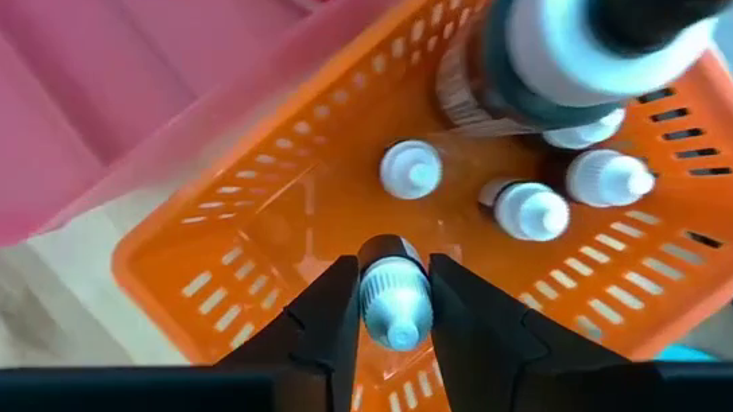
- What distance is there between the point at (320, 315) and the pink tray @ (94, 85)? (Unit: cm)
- I'd say 14.6 centimetres.
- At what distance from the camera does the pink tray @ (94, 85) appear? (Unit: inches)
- Close to 6.5 inches.
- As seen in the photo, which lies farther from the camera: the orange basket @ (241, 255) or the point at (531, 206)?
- Farther: the orange basket @ (241, 255)
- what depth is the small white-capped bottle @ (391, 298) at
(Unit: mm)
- About 85 millimetres.
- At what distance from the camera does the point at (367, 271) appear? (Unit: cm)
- The point at (367, 271) sits about 9.6 centimetres away.
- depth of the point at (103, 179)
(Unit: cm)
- Close to 10.0 centimetres.
